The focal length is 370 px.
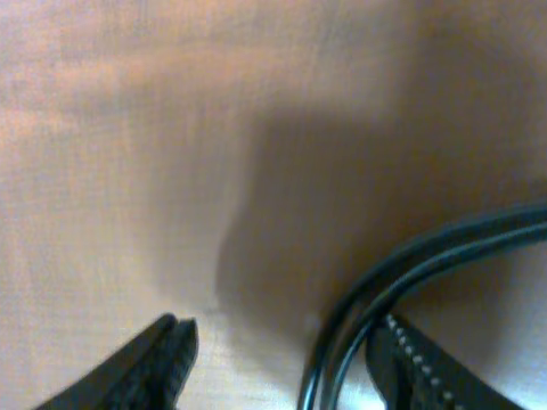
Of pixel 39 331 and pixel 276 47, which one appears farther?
pixel 39 331

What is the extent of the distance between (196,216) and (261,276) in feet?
0.091

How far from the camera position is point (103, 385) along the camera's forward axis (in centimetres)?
6.1

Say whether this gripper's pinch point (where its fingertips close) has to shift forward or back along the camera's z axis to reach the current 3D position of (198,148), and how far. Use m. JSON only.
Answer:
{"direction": "forward", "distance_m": 0.021}

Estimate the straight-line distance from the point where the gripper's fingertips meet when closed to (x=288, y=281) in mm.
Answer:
18

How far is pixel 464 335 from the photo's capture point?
0.306ft

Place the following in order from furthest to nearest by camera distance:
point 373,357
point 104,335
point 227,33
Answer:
point 104,335, point 227,33, point 373,357

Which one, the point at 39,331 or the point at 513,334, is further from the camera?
the point at 39,331

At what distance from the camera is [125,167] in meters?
0.125

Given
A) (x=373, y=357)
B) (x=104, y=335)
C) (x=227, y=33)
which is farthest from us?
(x=104, y=335)

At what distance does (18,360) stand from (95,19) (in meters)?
0.133

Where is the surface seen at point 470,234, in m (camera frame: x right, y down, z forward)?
(0.049, 0.007, 0.091)

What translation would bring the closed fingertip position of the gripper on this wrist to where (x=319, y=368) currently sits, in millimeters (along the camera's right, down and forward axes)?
(12, 13, 10)

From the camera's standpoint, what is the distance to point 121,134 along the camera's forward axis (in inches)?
4.94

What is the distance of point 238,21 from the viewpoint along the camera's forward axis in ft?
0.359

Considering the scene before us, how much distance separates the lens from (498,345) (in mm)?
91

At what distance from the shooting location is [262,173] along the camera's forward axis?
109 millimetres

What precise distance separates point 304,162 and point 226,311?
5.2 centimetres

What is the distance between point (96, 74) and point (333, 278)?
0.104 m

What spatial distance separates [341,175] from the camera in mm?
102

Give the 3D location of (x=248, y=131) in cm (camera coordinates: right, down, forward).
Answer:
(-0.7, -2.2, 11.0)

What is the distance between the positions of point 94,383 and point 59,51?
120mm

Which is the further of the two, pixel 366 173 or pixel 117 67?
pixel 117 67

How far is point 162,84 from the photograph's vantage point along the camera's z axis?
11.9 centimetres

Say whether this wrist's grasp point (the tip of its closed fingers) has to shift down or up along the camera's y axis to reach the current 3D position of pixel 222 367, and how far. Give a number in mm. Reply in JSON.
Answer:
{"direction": "down", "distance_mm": 18}

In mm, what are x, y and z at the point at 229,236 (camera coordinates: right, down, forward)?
(-13, 10, 114)

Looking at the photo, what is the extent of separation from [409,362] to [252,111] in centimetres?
7.7
